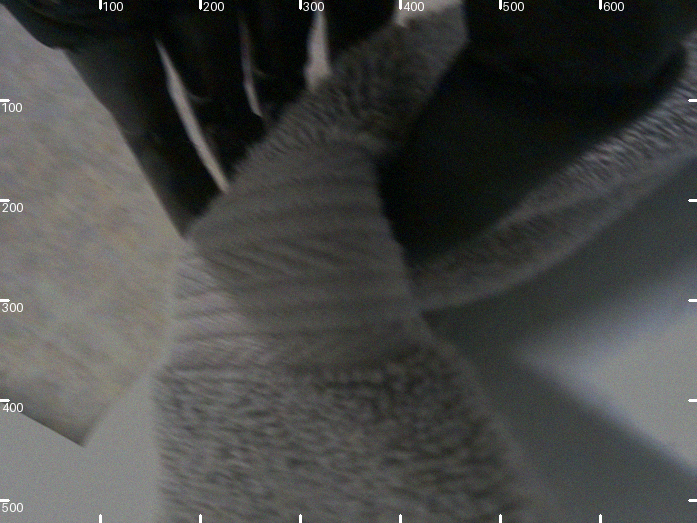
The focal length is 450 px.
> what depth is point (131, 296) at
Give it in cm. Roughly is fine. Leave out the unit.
62
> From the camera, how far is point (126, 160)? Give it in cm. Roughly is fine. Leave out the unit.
58
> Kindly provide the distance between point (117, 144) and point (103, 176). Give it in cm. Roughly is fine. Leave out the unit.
4
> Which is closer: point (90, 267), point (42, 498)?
point (42, 498)
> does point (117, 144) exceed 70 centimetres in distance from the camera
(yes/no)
no
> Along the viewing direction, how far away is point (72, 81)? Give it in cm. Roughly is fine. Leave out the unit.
54
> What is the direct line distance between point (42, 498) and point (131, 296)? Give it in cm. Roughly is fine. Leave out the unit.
26
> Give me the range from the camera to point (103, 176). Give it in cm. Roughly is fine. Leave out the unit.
57
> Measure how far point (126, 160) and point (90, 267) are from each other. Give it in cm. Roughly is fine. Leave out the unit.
15
